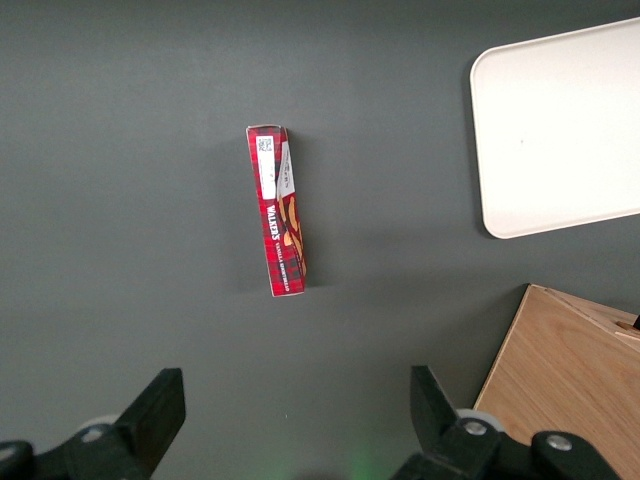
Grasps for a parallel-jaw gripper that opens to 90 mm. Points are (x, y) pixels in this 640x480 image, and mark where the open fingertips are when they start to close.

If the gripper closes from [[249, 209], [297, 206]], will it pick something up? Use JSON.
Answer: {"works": true}

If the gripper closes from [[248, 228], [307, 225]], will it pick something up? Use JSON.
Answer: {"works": true}

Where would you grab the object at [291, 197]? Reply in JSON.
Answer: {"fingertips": [[248, 211], [302, 213]]}

